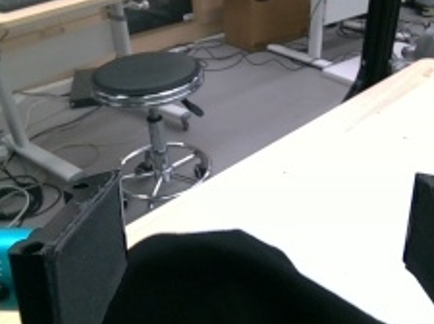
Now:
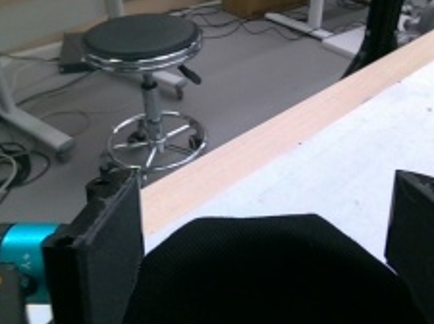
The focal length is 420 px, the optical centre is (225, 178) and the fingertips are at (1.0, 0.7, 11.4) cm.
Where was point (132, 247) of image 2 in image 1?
[112, 254]
